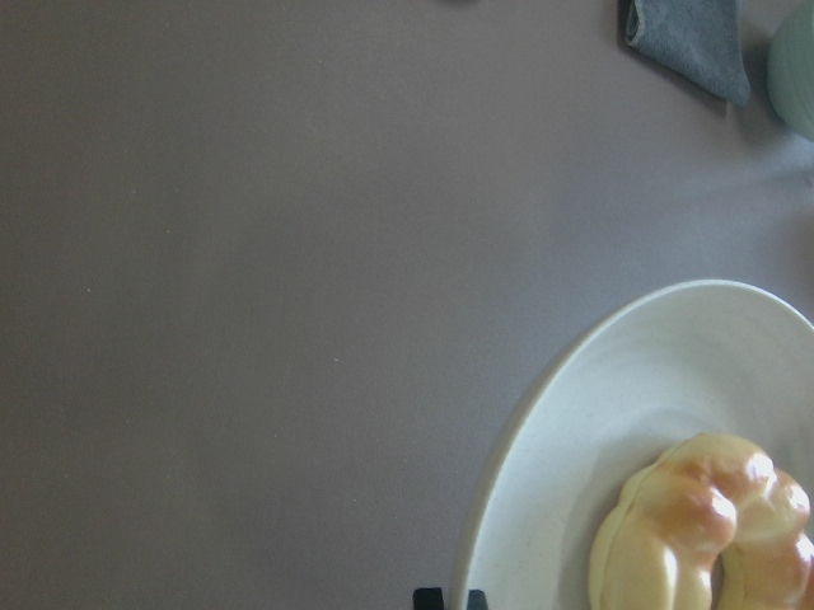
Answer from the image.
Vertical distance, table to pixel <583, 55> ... 0.0 in
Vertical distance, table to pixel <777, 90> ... 0.6 in
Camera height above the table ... 10.0 in
